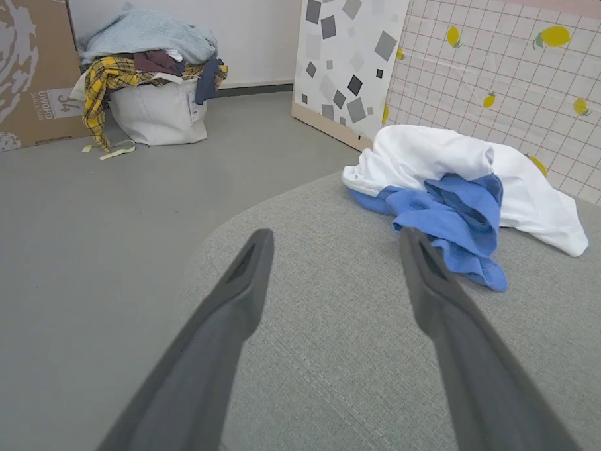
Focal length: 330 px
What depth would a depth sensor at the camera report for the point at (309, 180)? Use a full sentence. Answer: The distance from the camera to the point at (309, 180) is 44.9 inches.
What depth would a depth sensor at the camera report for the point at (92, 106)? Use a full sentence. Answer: The distance from the camera to the point at (92, 106) is 41.1 inches.
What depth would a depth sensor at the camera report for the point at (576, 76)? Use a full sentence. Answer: The distance from the camera to the point at (576, 76) is 29.7 inches.
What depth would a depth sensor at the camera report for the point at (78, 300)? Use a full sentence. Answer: The distance from the camera to the point at (78, 300) is 27.1 inches.
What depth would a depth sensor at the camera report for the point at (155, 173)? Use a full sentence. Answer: The distance from the camera to the point at (155, 173) is 43.5 inches.
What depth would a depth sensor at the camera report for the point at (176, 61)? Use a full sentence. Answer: The distance from the camera to the point at (176, 61) is 42.1 inches.
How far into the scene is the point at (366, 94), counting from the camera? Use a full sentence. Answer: In this image, the depth of the point at (366, 94) is roughly 49.1 inches.
